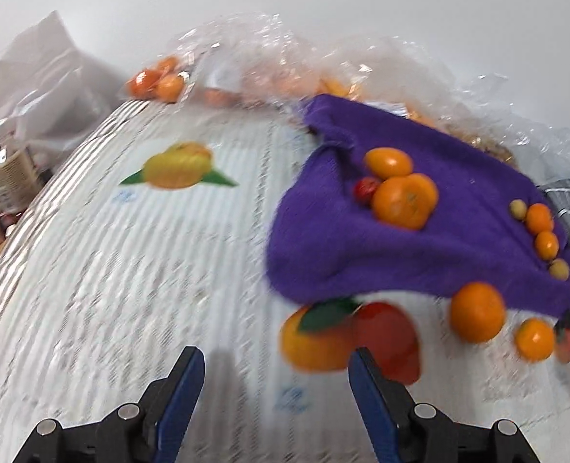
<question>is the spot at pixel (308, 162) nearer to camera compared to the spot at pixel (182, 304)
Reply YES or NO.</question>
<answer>NO</answer>
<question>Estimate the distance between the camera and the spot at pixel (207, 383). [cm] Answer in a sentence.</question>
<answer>Relative to the camera, the spot at pixel (207, 383) sits at a depth of 11.7 centimeters.</answer>
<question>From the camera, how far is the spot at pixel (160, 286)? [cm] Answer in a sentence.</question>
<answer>The distance from the camera to the spot at pixel (160, 286) is 14.6 centimeters.</answer>
